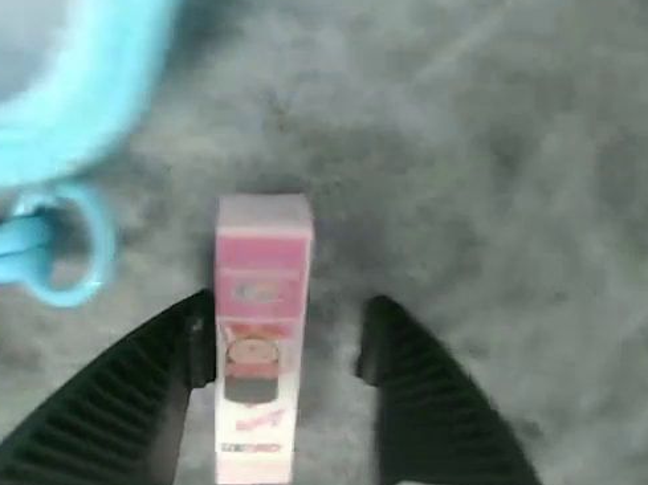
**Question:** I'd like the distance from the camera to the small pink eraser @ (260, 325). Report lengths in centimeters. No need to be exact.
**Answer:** Depth: 11 cm.

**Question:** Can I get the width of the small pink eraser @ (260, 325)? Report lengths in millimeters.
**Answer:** The small pink eraser @ (260, 325): about 16 mm.

